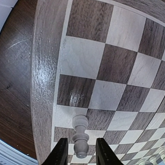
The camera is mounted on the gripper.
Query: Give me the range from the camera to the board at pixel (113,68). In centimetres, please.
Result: 9.3 centimetres
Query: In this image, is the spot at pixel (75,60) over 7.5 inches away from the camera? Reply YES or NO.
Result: NO
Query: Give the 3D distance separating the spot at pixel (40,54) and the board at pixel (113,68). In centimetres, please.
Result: 5.9 centimetres
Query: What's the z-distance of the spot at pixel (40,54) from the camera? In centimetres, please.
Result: 8.3 centimetres
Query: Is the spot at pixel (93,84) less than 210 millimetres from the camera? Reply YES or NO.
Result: YES
